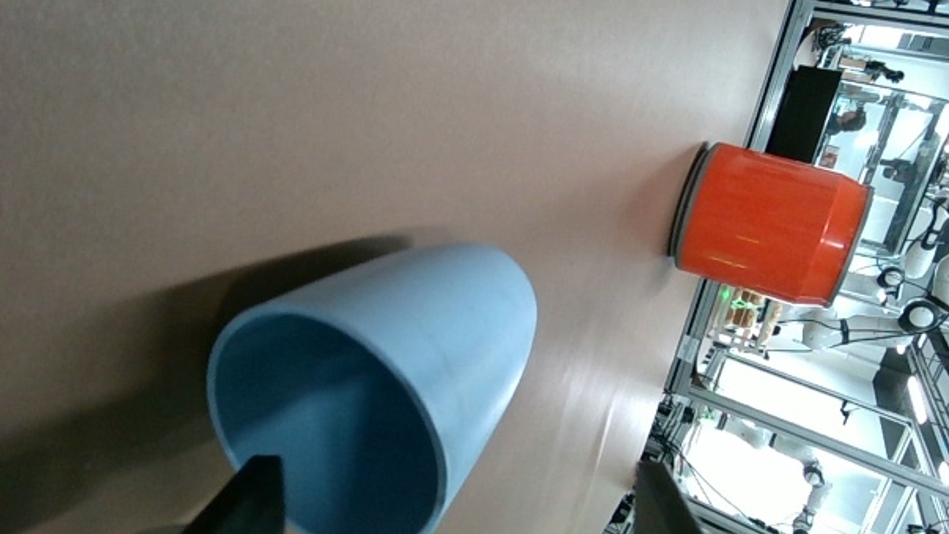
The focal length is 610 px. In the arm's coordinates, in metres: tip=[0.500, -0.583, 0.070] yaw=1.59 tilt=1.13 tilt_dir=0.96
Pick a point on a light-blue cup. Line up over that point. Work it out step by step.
Light-blue cup: at (359, 399)
Going straight down, the gripper lands at: (285, 403)
Offset right in the picture ≈ 0.021 m
Offset up in the picture ≈ -0.013 m
Picture right, in the arm's axes = (cos(yaw), sin(yaw)) = (cos(1.59), sin(1.59)) = (-0.019, 1.000)
Picture up, in the arm's axes = (-sin(yaw), cos(yaw)) = (-1.000, -0.019)
Move = offset right × picture right + offset up × picture up = 0.021 × (-0.019, 1.000) + (-0.013) × (-1.000, -0.019) = (0.013, 0.021) m
Goal = tip + move = (0.500, -0.583) + (0.013, 0.021) = (0.513, -0.562) m
Distance to move = √(0.013² + 0.021²) = 0.025 m
Lined up before moving (within 0.02 m)? 0.025 ≥ 0.02, so no
